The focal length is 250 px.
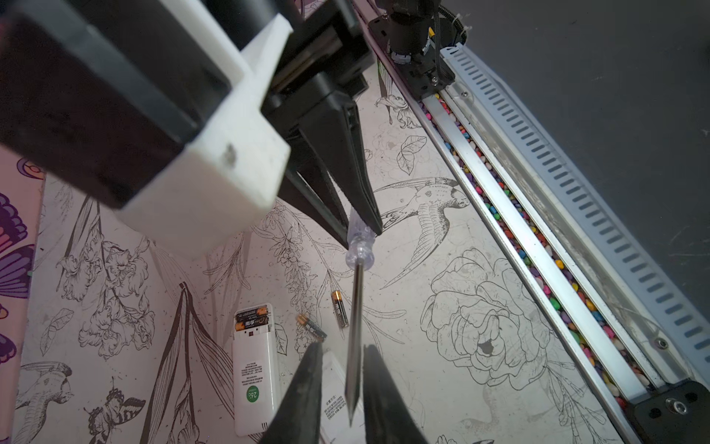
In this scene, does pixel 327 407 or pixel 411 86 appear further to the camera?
pixel 411 86

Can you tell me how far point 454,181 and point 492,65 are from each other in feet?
0.670

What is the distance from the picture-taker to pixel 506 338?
0.279m

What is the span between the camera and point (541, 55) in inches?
15.26

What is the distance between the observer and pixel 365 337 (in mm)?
306

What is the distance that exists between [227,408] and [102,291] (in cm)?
27.9

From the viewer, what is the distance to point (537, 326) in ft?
0.911

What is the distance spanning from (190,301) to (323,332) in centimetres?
20.6

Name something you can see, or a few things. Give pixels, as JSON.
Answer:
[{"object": "screwdriver", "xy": [355, 304]}]

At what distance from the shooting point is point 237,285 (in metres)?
0.359

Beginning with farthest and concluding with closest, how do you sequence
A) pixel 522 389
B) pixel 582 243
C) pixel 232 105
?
pixel 582 243, pixel 522 389, pixel 232 105

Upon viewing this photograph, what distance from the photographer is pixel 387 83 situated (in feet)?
1.418

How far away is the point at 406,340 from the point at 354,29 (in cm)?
29.4

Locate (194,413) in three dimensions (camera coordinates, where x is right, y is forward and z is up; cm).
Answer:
(-18.4, 31.3, -23.1)

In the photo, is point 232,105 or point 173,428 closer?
point 232,105

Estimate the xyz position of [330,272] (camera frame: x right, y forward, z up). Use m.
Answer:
(-0.015, 0.341, -0.071)

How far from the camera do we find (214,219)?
55 mm

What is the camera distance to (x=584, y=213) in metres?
0.303
